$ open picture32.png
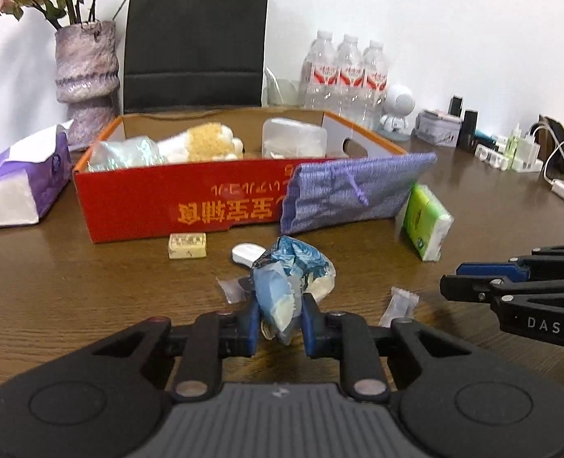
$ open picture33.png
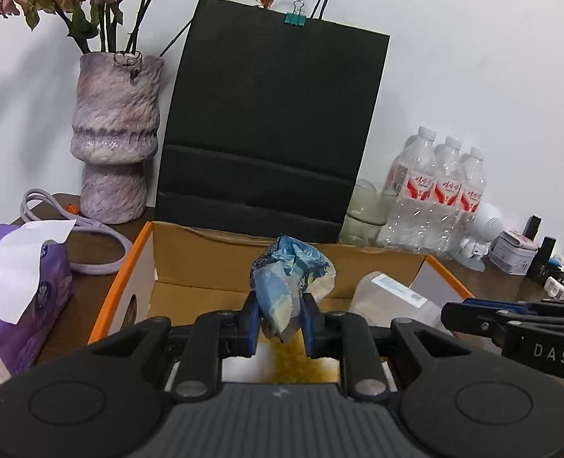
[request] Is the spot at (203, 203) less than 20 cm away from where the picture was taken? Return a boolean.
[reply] false
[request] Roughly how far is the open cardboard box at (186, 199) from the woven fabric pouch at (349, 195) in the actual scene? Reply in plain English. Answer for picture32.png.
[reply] About 14 cm, straight-line.
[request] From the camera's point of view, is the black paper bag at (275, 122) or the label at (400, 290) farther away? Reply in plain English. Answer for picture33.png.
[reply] It's the black paper bag.
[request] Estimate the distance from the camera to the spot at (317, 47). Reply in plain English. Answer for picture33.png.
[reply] Its depth is about 33 cm.
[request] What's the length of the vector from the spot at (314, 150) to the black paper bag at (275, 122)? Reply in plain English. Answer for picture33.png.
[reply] The distance is about 6 cm.
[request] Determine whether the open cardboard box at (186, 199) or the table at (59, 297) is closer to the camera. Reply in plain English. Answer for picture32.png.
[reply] Should be the table.
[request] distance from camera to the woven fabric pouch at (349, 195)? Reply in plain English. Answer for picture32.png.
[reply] The camera is 25 cm from the woven fabric pouch at (349, 195).
